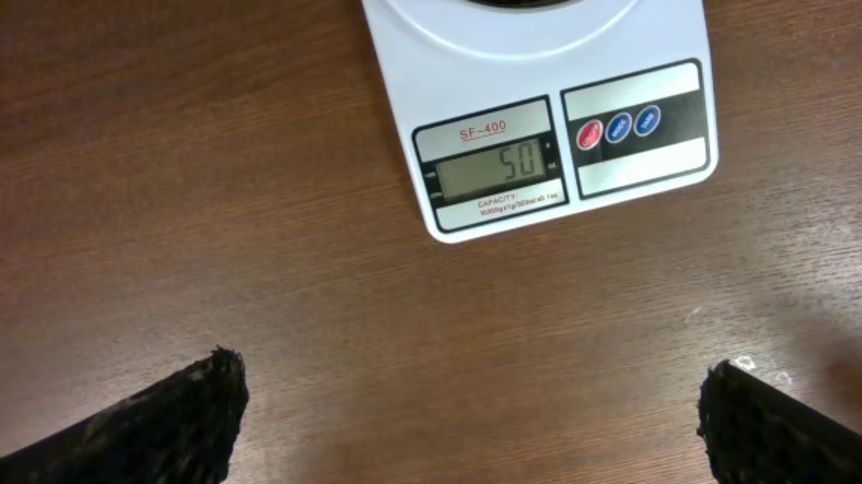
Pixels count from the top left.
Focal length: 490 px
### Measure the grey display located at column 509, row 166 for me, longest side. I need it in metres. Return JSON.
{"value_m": 0.051}

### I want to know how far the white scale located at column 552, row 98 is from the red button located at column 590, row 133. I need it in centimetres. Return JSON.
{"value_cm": 2.5}

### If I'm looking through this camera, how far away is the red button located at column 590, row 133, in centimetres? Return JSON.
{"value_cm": 23.9}

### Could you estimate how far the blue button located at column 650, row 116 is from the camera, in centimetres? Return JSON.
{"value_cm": 23.8}

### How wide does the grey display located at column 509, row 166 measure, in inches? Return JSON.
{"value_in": 0.7}

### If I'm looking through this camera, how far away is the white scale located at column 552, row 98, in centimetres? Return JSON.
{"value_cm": 23.3}

